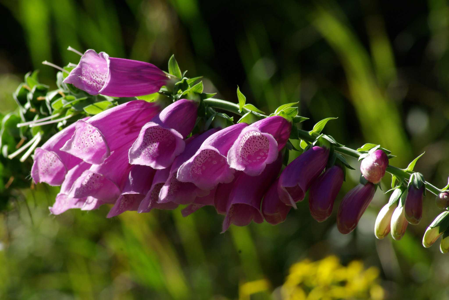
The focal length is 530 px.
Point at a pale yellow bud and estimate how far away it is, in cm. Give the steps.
Position in the image: (384, 221)
Edge pixels: (378, 238), (389, 204)
Apparent span = √((389 − 378)² + (238 − 204)²) = 36 px
Actual span ≈ 1.6 cm
Distance = focal length × actual span / apparent span = 530 × 1.6 / 36 = 23.6 cm
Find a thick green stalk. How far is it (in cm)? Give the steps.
Position in the image: (313, 137)
Edge pixels: (205, 99), (440, 191)
Apparent span = √((440 − 205)² + (191 − 99)²) = 252 px
Actual span ≈ 11.6 cm
Distance = focal length × actual span / apparent span = 530 × 11.6 / 252 = 24.4 cm
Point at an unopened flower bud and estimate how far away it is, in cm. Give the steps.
Position in the image: (414, 204)
Edge pixels: (412, 223), (414, 186)
Apparent span = √((414 − 412)² + (223 − 186)²) = 37 px
Actual span ≈ 1.6 cm
Distance = focal length × actual span / apparent span = 530 × 1.6 / 37 = 22.9 cm
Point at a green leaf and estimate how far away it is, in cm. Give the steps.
Position in the image: (97, 107)
Edge pixels: (85, 111), (111, 103)
Apparent span = √((111 − 85)² + (111 − 103)²) = 27 px
Actual span ≈ 1.4 cm
Distance = focal length × actual span / apparent span = 530 × 1.4 / 27 = 27.5 cm
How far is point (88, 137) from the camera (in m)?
0.253
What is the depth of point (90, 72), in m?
0.252
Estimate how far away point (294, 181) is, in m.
0.230
